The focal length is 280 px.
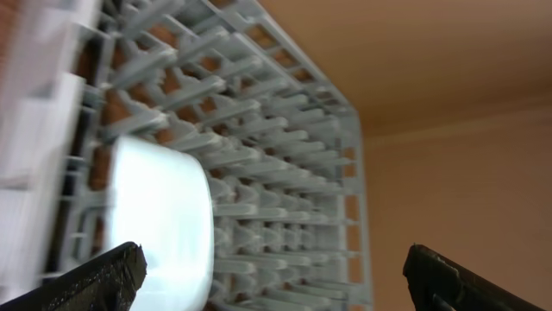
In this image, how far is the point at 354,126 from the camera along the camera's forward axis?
55.8cm

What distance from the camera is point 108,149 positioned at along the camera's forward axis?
9.19 inches

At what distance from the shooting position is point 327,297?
0.377 meters

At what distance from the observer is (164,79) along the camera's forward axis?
0.942ft

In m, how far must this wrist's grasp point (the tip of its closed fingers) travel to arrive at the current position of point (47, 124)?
0.123

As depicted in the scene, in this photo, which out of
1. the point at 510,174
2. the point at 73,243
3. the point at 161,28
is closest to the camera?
the point at 73,243

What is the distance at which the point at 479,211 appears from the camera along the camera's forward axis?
21.10 inches

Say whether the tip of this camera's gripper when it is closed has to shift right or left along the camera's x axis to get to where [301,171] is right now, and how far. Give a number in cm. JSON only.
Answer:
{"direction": "right", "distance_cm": 4.2}

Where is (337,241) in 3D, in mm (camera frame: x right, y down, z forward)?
(118, 158, 510)

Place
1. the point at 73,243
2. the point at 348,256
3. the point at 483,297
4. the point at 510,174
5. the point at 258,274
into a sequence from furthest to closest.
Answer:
the point at 510,174 → the point at 348,256 → the point at 258,274 → the point at 73,243 → the point at 483,297

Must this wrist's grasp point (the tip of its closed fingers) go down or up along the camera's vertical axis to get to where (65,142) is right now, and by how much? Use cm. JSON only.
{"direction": "up", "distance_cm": 4.1}

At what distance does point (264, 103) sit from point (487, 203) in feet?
1.552

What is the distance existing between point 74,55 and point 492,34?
1.508ft

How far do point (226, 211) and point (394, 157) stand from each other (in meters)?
0.471

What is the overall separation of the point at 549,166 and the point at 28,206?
0.719 metres

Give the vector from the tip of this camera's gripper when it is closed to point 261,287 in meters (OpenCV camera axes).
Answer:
(-0.015, 0.137, 0.268)

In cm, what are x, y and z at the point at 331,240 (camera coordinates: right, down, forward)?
(10.8, 15.7, 51.4)

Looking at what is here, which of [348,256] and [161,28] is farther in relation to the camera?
[348,256]

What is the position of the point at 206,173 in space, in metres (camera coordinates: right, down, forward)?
(-0.076, 0.021, 0.321)

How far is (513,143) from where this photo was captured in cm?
54.0

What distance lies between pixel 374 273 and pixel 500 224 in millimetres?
254

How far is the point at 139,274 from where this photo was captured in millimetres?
93

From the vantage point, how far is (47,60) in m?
0.145

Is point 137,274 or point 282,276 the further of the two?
point 282,276

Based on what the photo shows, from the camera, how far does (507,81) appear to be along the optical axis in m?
0.469

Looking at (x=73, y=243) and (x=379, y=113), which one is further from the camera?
(x=379, y=113)

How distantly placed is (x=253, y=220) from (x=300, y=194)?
14.5 centimetres
